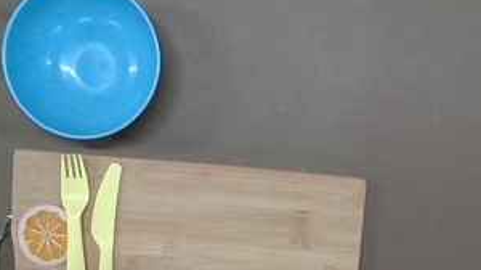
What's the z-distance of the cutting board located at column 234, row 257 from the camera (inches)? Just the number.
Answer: 23.2
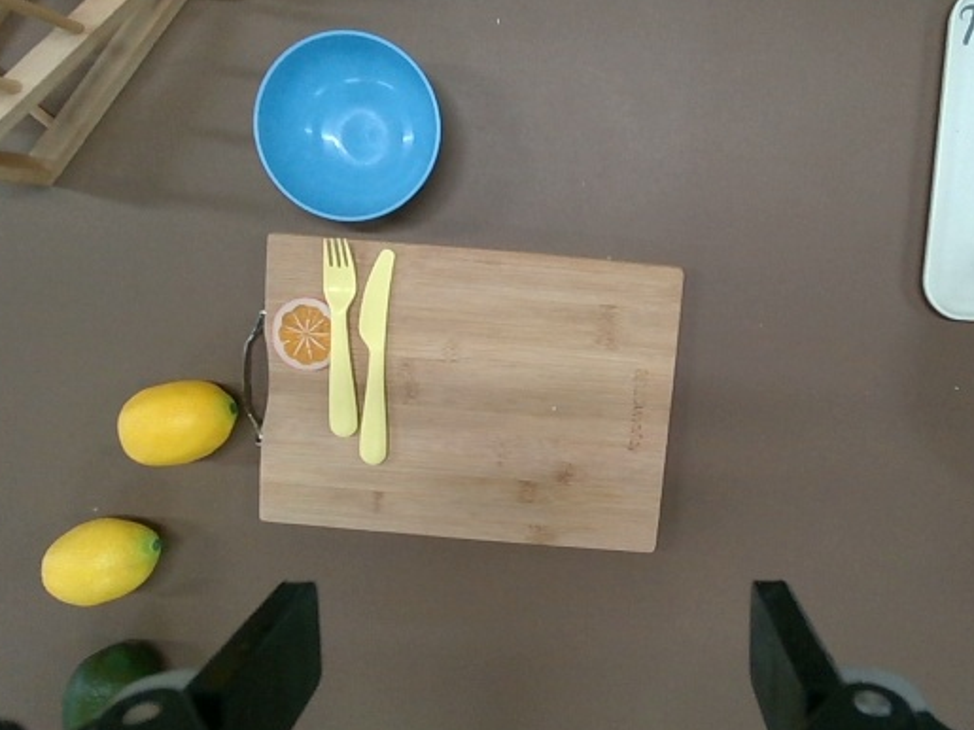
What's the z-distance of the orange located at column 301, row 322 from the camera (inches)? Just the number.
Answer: 22.9
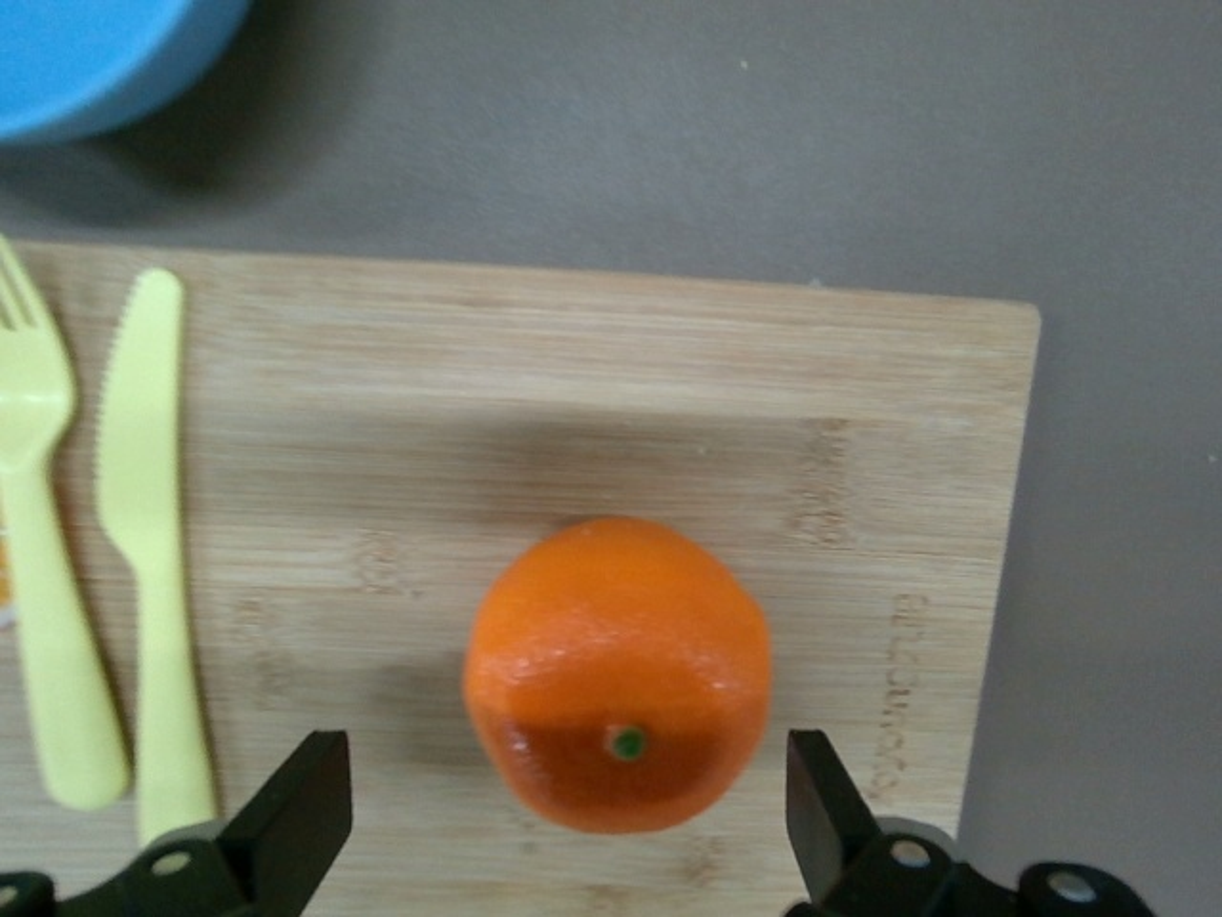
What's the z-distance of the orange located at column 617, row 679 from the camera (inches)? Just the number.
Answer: 6.2
